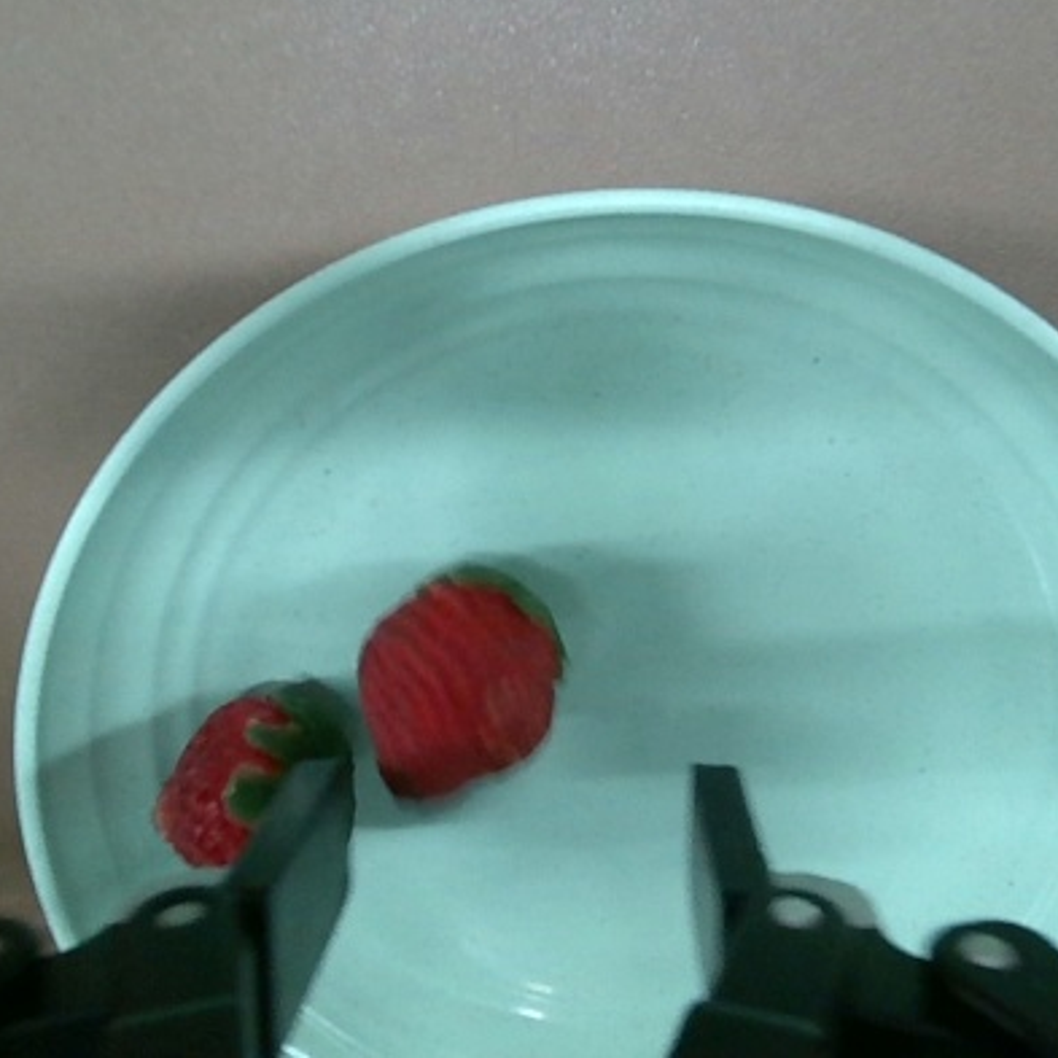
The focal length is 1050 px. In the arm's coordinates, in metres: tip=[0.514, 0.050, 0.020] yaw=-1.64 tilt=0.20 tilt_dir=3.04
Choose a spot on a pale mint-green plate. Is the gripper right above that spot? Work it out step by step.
Pale mint-green plate: at (857, 545)
Going straight down, the gripper lands at: (525, 721)
Error right in the picture: about 0.059 m
Error up in the picture: about 0.034 m
Picture right, in the arm's axes = (cos(yaw), sin(yaw)) = (cos(-1.64), sin(-1.64)) = (-0.069, -0.998)
Picture up, in the arm's axes = (-sin(yaw), cos(yaw)) = (0.998, -0.069)
Move = error right * picture right + error up * picture up = 0.059 * (-0.069, -0.998) + 0.034 * (0.998, -0.069) = (0.030, -0.061) m
Goal = tip + move = (0.514, 0.050) + (0.030, -0.061) = (0.544, -0.011) m
Distance to move = sqrt(0.030^2 + (-0.061)^2) = 0.068 m
Lined up (within 0.02 m)? 0.068 >= 0.02, so no
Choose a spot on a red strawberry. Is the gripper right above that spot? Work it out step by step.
Red strawberry: at (461, 666)
Going straight down, the gripper lands at: (525, 721)
Error right in the picture: about -0.008 m
Error up in the picture: about 0.025 m
Picture right, in the arm's axes = (cos(yaw), sin(yaw)) = (cos(-1.64), sin(-1.64)) = (-0.069, -0.998)
Picture up, in the arm's axes = (-sin(yaw), cos(yaw)) = (0.998, -0.069)
Move = error right * picture right + error up * picture up = -0.008 * (-0.069, -0.998) + 0.025 * (0.998, -0.069) = (0.026, 0.006) m
Goal = tip + move = (0.514, 0.050) + (0.026, 0.006) = (0.540, 0.056) m
Distance to move = sqrt(0.026^2 + 0.006^2) = 0.027 m
Lined up (within 0.02 m)? 0.027 >= 0.02, so no
